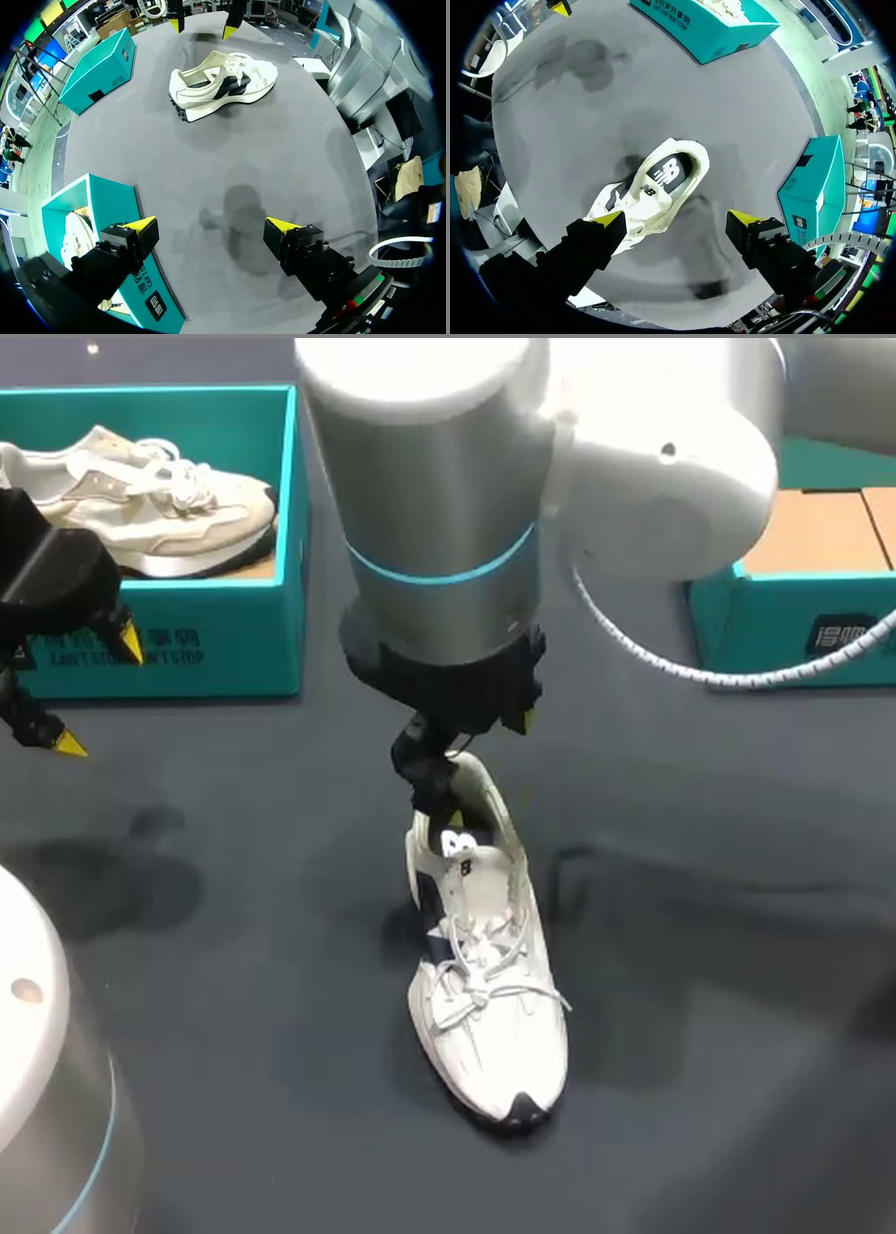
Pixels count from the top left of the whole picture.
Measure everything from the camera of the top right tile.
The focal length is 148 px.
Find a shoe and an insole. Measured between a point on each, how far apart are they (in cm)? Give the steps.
Shoe: pixel (653, 183), depth: about 20.6 cm
Insole: pixel (666, 171), depth: about 24.9 cm
Difference in the image plane: about 2.2 cm
Depth difference = 24.9 - 20.6 = 4.3 cm
Straight-line distance = sqrt(difference in the image plane^2 + depth difference^2) = sqrt(2.2^2 + 4.3^2) = 4.8 cm
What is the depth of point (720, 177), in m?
0.313
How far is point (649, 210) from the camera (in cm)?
20.1
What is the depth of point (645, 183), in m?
0.202
